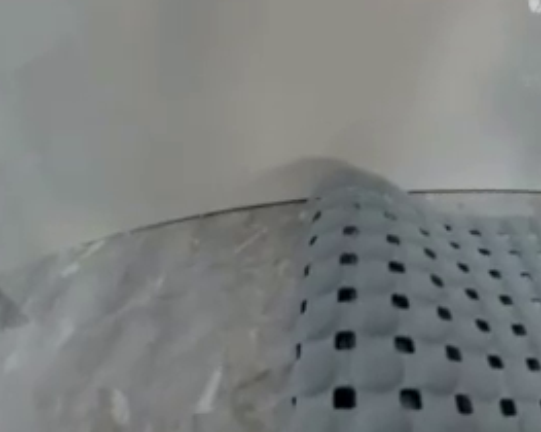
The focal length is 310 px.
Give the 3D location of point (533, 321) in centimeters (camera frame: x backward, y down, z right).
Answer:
(-10.2, 4.2, 11.8)

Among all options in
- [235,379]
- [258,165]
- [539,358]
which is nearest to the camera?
[539,358]

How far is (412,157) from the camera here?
0.302 m

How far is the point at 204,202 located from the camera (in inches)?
15.04

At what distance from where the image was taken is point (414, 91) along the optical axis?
0.902 ft

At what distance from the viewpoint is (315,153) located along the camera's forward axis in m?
0.328

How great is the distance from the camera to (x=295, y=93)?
12.02 inches

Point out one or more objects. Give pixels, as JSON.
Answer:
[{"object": "white bathtub wall", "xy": [414, 31]}]

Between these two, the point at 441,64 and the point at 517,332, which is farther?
the point at 441,64

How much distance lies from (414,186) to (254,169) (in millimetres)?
166

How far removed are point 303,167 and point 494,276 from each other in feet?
0.765

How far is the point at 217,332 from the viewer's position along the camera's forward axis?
23.2 centimetres

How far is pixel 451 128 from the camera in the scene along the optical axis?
0.278 m

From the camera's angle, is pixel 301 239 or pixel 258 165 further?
pixel 258 165

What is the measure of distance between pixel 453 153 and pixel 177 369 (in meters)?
0.310

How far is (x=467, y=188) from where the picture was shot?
0.293 meters

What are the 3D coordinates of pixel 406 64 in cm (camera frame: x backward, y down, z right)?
(-26.6, -14.1, 10.6)

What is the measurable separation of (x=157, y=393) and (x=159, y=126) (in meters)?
0.251
